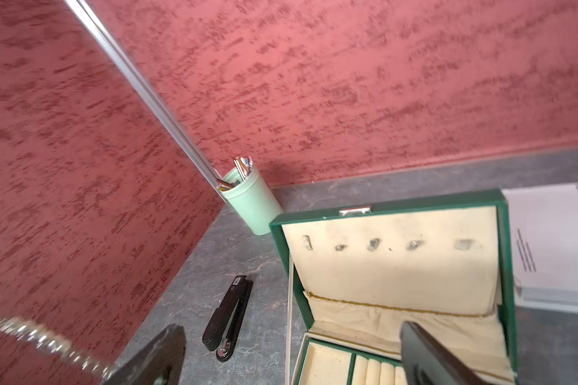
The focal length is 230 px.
### I'm about to grab the black stapler. How wide is it?
about 2.4in

### Which is farther out, the mint green pencil cup or the box?
the mint green pencil cup

